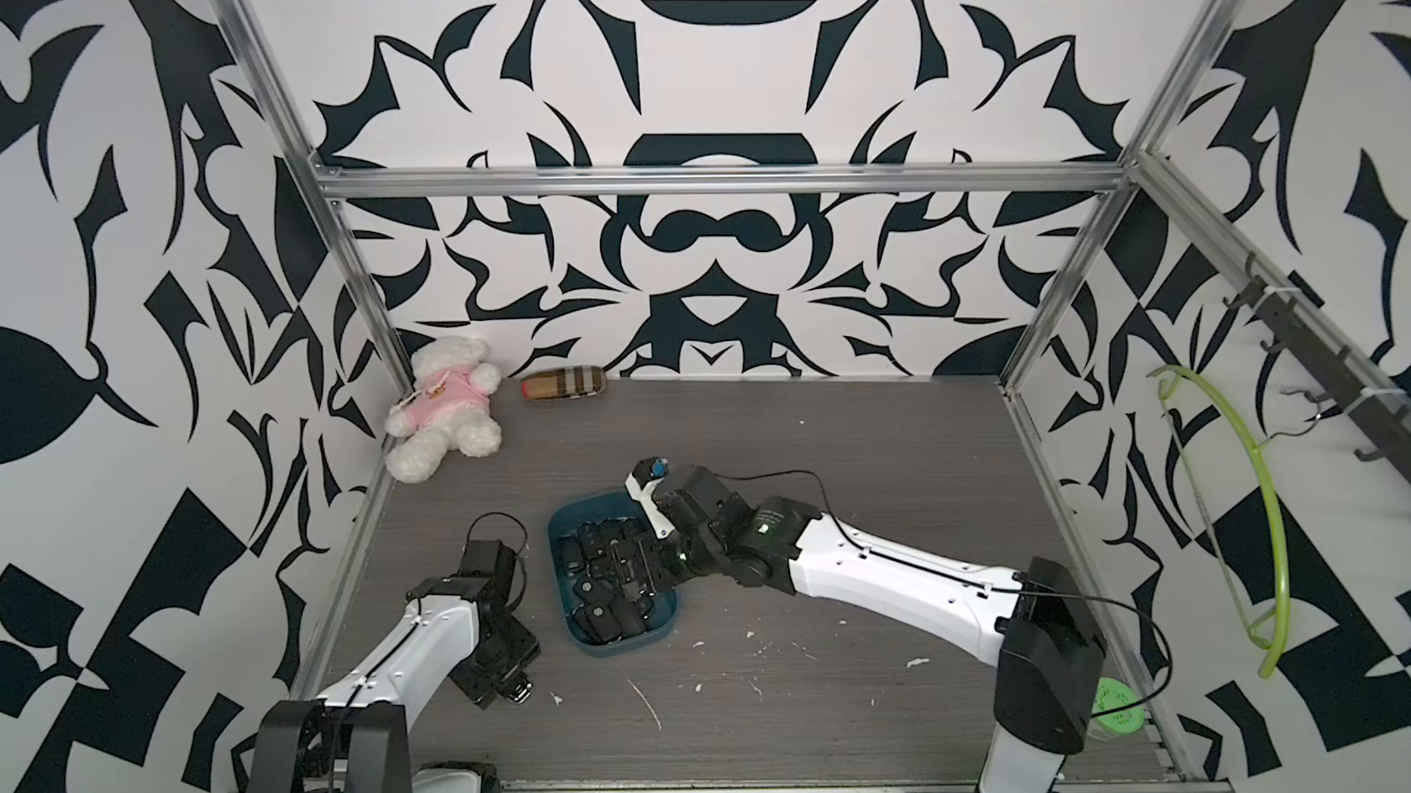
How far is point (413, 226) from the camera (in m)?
1.004
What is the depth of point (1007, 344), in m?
1.206
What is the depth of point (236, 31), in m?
0.769
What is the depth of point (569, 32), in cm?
80.2
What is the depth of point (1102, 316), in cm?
101.0
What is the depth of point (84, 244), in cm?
59.2
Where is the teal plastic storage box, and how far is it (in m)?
(570, 512), 0.967 m
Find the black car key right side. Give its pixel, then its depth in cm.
(651, 579), 69.9 cm
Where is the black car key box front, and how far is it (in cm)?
(592, 622), 89.1 cm
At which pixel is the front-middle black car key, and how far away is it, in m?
(573, 555), 0.962 m
